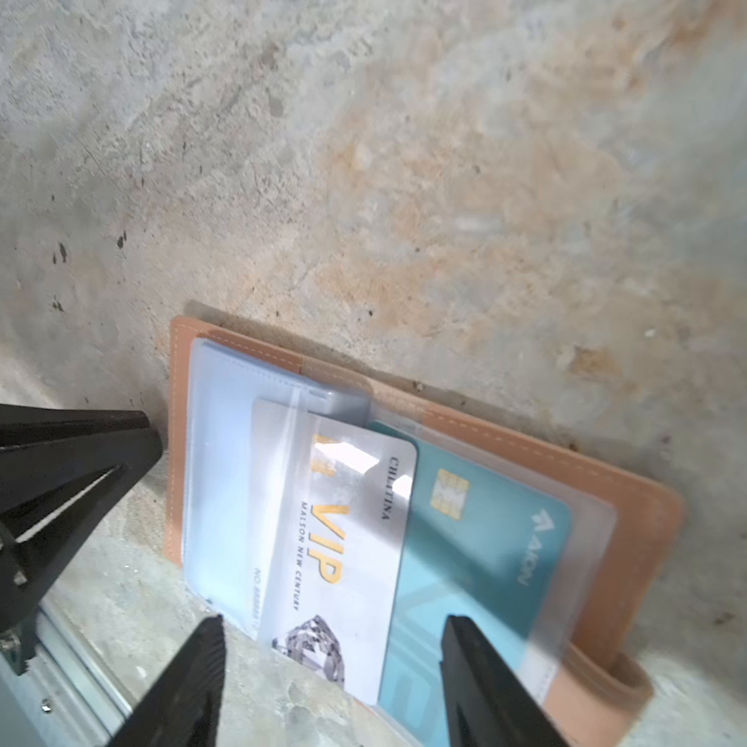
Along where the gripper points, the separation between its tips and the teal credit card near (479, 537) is 2.1 centimeters.
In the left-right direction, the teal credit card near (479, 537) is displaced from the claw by 3.7 centimeters right.
